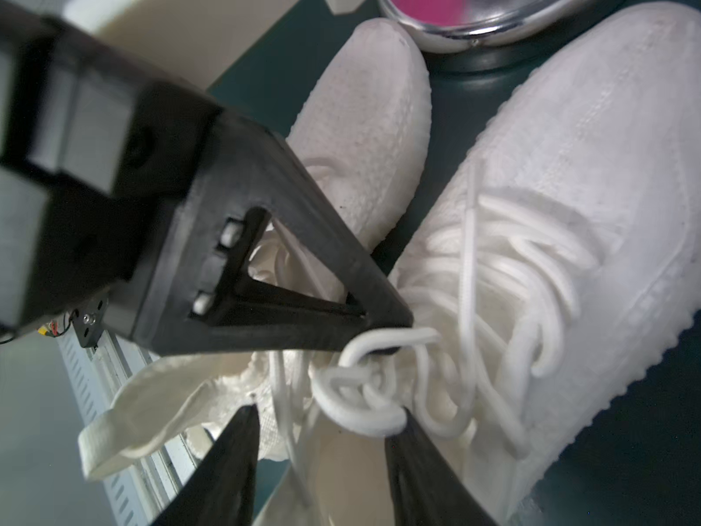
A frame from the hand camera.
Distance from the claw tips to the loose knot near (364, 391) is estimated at 20mm.
